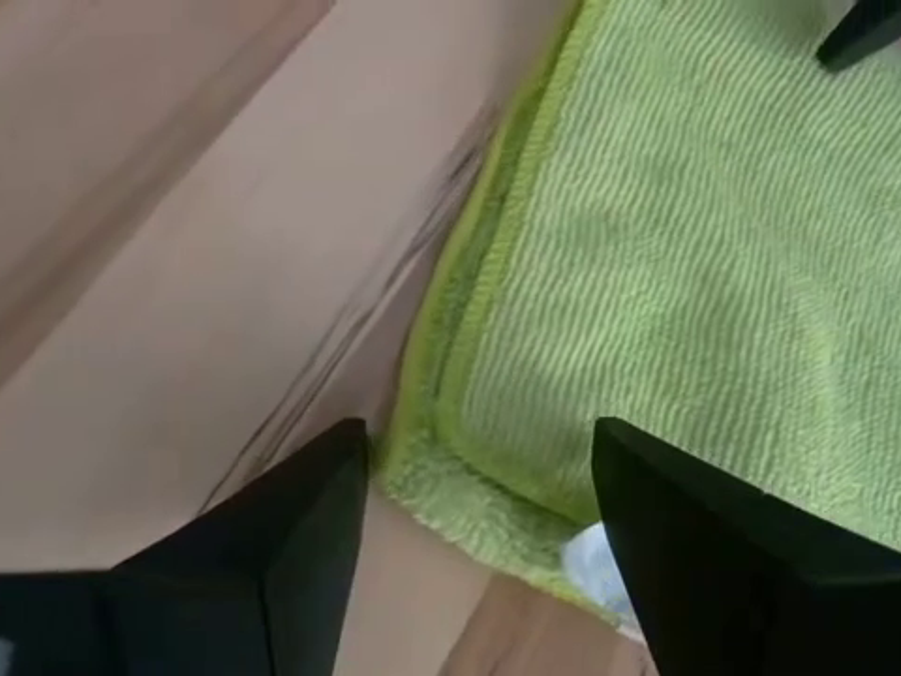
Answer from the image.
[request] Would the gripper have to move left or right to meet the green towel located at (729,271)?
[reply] right
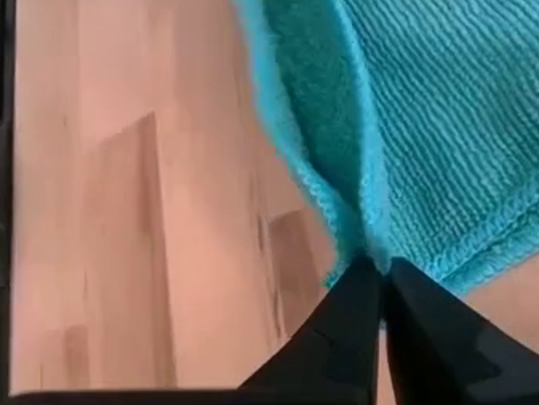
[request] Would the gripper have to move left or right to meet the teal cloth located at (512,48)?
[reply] right
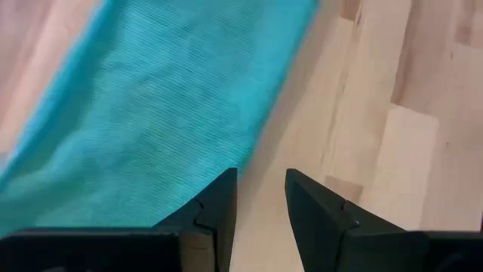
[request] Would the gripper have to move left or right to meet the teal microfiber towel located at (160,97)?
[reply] left
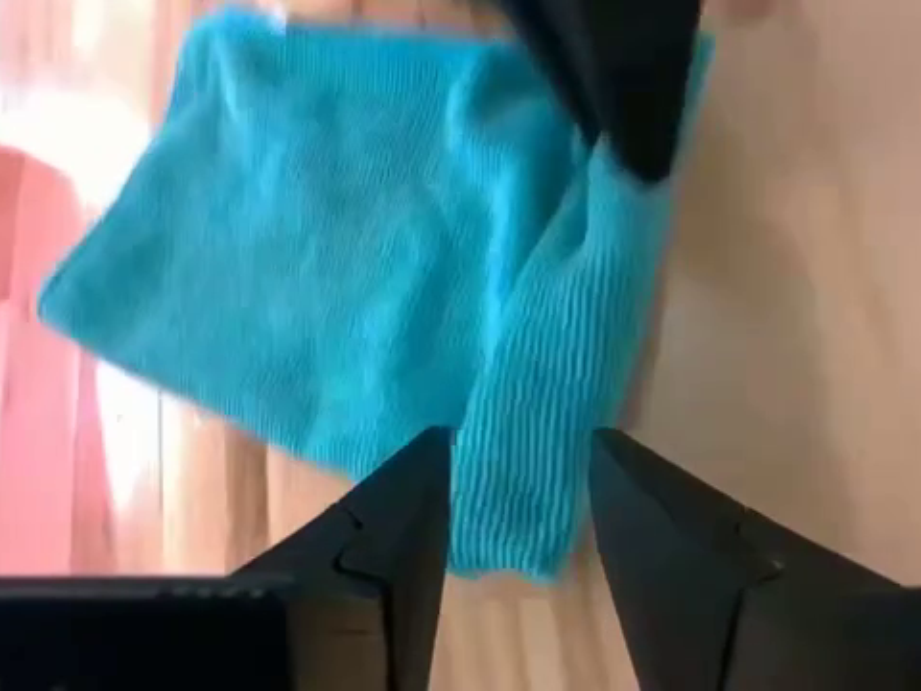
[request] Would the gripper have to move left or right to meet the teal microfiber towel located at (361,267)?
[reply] left
